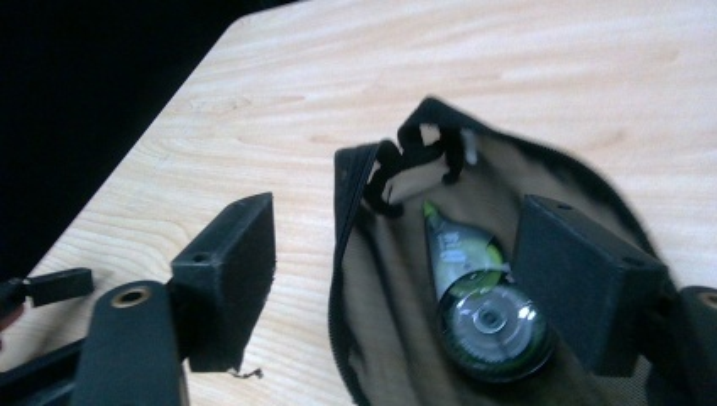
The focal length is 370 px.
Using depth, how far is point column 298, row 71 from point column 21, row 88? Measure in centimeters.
The distance is about 32.7 cm.
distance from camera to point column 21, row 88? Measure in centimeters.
Point column 21, row 88 sits about 42.1 cm away.
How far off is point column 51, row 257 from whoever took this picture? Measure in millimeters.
Close to 373 mm.
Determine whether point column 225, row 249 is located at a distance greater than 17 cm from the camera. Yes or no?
no
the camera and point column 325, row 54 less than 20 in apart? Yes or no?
yes
